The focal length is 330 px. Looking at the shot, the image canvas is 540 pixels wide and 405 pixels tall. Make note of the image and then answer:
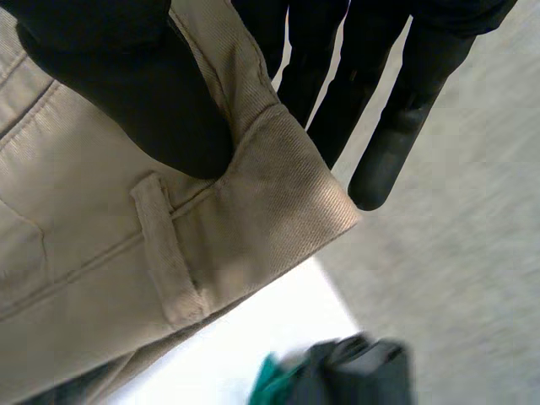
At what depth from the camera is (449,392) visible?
2.132 feet

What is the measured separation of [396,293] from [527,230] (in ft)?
0.84

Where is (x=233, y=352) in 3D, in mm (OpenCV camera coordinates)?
(-43, 194, 421)

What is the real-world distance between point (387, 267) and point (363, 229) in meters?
0.09

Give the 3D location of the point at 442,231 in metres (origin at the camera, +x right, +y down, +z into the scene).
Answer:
(0.330, 0.060, 0.623)

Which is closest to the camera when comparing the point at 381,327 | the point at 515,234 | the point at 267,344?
the point at 267,344

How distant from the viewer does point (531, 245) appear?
1.843 ft

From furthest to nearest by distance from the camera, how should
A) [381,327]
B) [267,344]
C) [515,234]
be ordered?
[381,327]
[515,234]
[267,344]

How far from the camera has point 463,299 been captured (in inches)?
24.39

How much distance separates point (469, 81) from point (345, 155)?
251 mm

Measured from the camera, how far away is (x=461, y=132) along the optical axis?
589 millimetres

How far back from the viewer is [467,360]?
0.63m

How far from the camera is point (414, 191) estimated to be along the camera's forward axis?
0.64 meters

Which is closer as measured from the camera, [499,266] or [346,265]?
[499,266]

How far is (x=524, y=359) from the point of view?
586mm

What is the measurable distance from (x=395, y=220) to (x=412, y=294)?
5.95 inches

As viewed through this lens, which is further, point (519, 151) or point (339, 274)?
point (339, 274)

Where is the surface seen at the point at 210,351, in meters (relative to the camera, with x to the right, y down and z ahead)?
(-0.068, 0.182, 0.396)

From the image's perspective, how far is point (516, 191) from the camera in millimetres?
562

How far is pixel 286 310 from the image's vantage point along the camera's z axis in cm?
55.6

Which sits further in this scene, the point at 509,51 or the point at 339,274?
the point at 339,274

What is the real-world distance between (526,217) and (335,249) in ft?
1.13

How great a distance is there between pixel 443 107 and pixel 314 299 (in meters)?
0.43
